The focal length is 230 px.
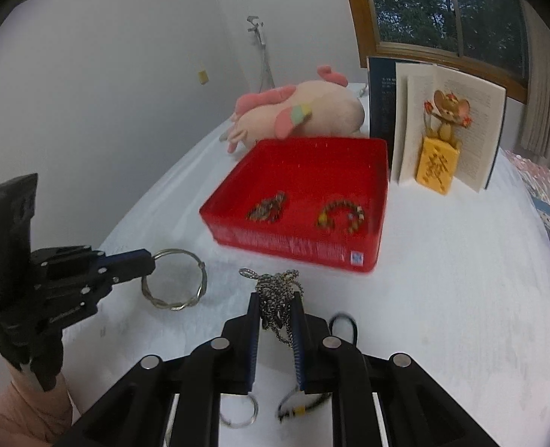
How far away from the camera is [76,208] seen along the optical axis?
31.60 inches

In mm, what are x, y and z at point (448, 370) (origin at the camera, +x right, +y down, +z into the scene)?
(180, 145, 150)

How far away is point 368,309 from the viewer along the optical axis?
0.755 ft

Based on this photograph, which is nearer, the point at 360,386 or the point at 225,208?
the point at 360,386

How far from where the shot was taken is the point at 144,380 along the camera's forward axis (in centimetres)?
5.2

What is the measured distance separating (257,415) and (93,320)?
361 mm

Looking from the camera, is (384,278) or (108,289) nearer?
(108,289)

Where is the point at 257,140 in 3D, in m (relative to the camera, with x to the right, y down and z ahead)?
(-0.036, -0.173, 0.459)

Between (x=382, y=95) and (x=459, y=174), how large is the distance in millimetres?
212

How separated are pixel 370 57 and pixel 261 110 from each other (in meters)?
0.243

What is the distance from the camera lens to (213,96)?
147.0 centimetres

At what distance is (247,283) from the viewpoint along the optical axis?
296 millimetres

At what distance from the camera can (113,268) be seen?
0.147 metres

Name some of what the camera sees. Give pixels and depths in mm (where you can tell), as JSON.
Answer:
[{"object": "silver bangle", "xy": [174, 279]}, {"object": "bunched chain", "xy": [276, 291]}, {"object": "open book", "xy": [483, 114]}, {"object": "yellow mouse figurine", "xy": [440, 149], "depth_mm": 290}]

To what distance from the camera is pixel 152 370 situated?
5.7cm

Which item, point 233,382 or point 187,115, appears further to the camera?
point 187,115

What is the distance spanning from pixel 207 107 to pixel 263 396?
1678 millimetres

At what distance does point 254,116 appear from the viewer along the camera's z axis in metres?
0.437
